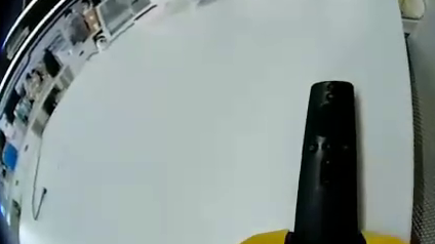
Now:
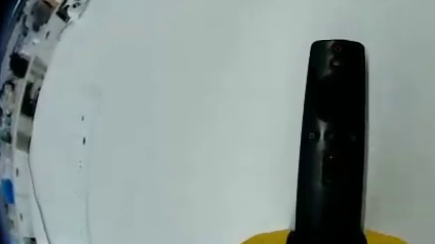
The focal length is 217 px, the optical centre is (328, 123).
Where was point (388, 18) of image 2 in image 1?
[200, 58]
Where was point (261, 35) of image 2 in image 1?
[152, 73]
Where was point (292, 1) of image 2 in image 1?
[171, 56]
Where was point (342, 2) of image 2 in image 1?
[188, 54]
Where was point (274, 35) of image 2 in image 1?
[155, 72]
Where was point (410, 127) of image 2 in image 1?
[170, 109]
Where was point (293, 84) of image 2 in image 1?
[147, 92]
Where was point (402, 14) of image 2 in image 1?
[210, 54]
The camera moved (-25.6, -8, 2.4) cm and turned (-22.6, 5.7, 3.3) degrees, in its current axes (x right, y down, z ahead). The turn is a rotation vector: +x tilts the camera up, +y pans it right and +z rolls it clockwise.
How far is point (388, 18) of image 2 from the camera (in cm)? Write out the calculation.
In image 1: (200, 58)
Lens distortion: too large to triangulate
Depth: about 15.9 cm
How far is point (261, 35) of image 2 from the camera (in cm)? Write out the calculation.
In image 1: (152, 73)
Lens distortion: too large to triangulate
Depth: about 15.3 cm
